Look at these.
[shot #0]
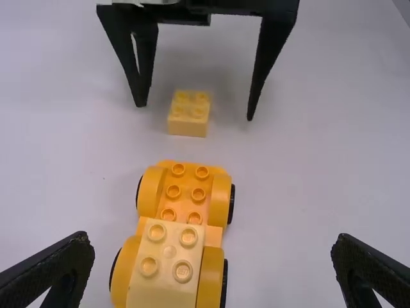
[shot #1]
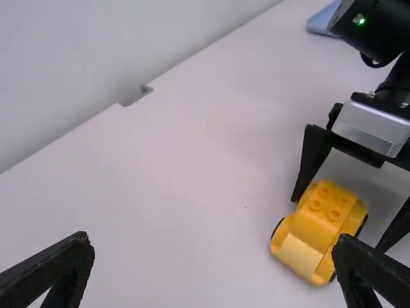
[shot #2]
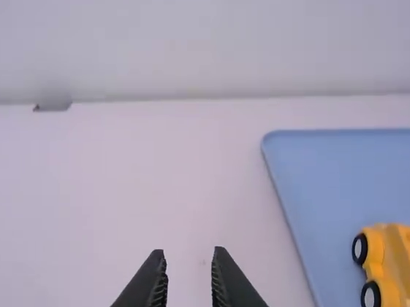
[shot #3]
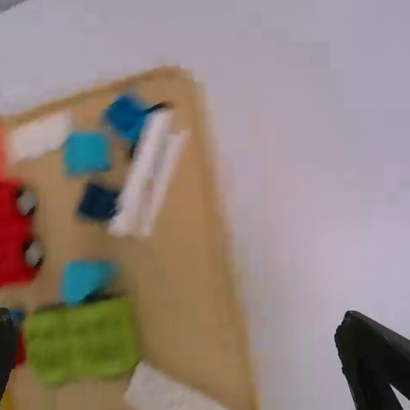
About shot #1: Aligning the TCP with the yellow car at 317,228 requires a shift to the right.
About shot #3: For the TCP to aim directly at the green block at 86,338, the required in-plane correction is 7 cm to the left and 13 cm down.
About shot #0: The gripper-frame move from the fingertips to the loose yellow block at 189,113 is 2 cm to the left, 1 cm up and 13 cm forward.
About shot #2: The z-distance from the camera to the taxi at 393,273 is 22 cm.
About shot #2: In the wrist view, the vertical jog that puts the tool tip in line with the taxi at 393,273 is 10 cm down.
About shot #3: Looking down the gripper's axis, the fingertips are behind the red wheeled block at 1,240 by 18 cm.
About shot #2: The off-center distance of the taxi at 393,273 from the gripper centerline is 16 cm to the right.
